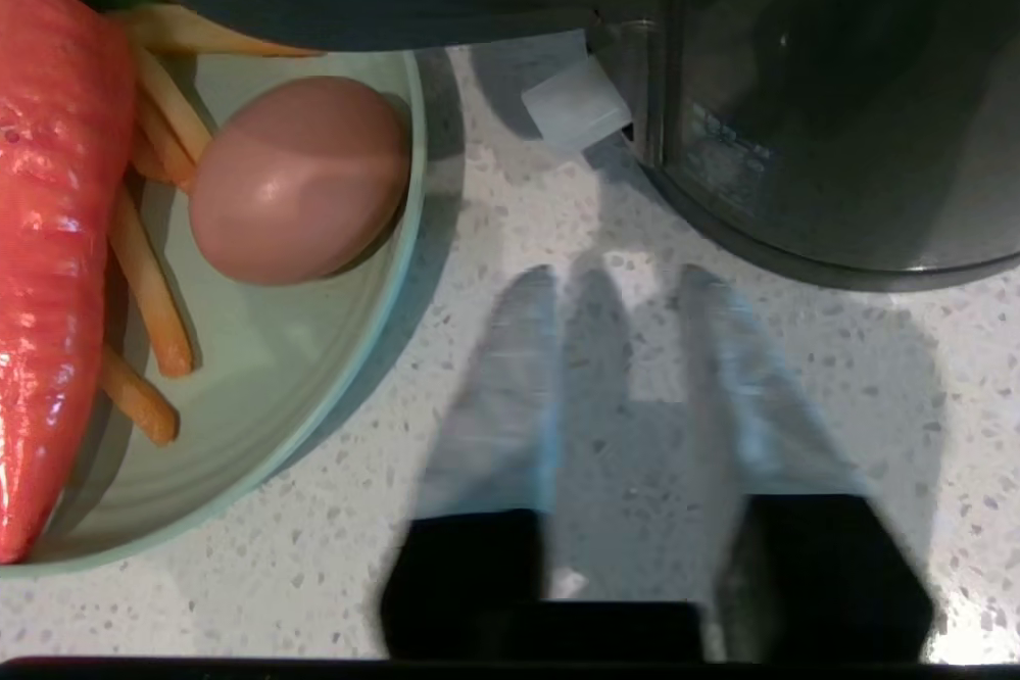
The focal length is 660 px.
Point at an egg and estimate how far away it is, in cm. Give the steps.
Position in the image: (296, 181)
Edges: (188, 198), (410, 162)
Apparent size = √((410 - 188)² + (198 - 162)²) = 225 px
Real size ≈ 5.4 cm
Depth = focal length · real size / apparent size = 660 · 5.4 / 225 = 15.8 cm
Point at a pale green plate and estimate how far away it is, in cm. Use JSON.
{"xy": [271, 381], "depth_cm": 18.6}
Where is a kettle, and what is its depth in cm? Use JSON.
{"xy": [872, 130], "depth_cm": 10.2}
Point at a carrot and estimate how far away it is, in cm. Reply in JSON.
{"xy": [36, 252], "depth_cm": 16.7}
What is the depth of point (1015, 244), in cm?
13.8
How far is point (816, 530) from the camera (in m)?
0.079
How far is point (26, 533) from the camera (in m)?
0.160
